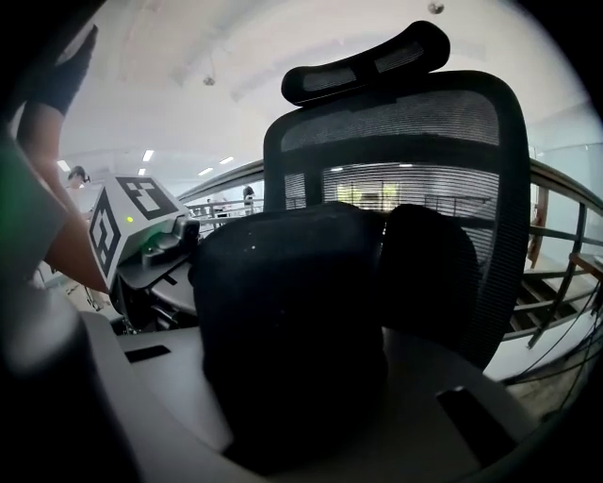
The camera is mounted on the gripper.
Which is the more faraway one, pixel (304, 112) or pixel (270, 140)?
pixel (270, 140)

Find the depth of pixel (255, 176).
52.3 centimetres

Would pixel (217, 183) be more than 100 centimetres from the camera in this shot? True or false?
false

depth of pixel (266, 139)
32.7 centimetres

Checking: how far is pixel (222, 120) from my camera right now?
262.9 centimetres

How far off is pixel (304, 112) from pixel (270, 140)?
11.1 centimetres

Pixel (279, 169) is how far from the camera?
32.2 centimetres

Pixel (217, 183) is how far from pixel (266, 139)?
44.7 centimetres

